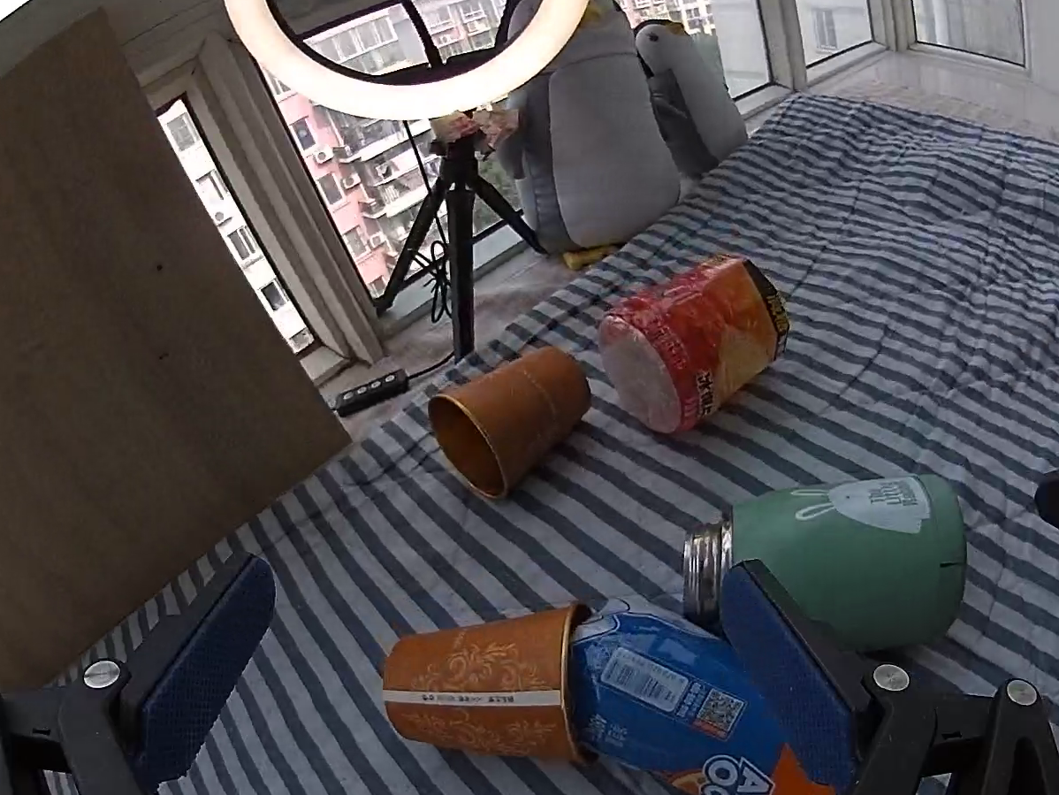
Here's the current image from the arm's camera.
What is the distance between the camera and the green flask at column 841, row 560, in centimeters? 16.9
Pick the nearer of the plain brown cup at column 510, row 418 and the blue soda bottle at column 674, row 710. blue soda bottle
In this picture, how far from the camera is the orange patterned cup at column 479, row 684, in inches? 7.4
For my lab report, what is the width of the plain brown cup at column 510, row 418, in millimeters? 61
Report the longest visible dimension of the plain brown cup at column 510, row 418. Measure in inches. 4.0
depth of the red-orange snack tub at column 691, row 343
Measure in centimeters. 27.9
